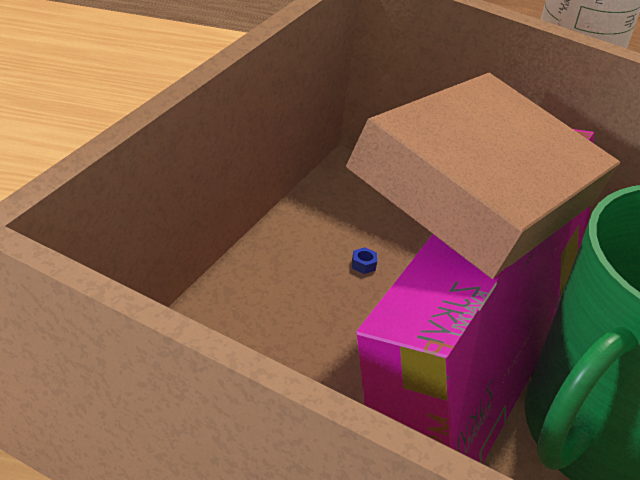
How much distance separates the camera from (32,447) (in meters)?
0.396

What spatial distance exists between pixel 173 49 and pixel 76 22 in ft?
0.253

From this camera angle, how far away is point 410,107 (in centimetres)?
41.8

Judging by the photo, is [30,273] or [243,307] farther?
[243,307]

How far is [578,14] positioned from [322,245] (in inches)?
7.62

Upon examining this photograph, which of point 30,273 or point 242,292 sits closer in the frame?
point 30,273

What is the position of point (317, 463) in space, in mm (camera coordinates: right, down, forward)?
(-1, 70, 304)

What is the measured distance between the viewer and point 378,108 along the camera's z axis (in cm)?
58.1

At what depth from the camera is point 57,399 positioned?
365 millimetres

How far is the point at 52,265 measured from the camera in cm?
32.8

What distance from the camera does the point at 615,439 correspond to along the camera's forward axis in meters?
0.401

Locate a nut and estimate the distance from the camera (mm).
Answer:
(365,264), 514 mm

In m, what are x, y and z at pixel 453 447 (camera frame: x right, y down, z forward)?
(0.052, 0.081, 0.377)

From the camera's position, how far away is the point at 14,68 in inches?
25.34

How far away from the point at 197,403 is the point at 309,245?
0.725 feet

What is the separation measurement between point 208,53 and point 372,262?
0.247 metres

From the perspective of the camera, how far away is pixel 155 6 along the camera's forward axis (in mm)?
2642

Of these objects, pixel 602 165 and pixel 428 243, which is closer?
pixel 428 243
